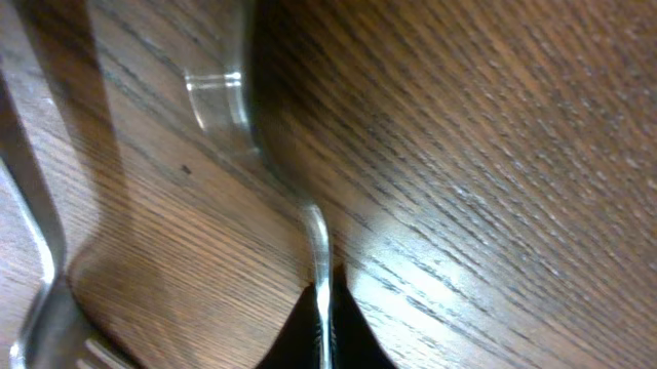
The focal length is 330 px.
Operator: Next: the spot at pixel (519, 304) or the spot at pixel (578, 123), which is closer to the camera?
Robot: The nearer one is the spot at pixel (578, 123).
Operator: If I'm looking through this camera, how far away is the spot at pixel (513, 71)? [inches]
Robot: I'd say 2.5 inches.
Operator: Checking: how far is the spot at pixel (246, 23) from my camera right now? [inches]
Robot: Roughly 2.4 inches.
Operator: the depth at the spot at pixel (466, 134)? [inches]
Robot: Approximately 2.8 inches.
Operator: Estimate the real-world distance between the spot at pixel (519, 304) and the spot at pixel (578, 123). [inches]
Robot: 2.2 inches or so.
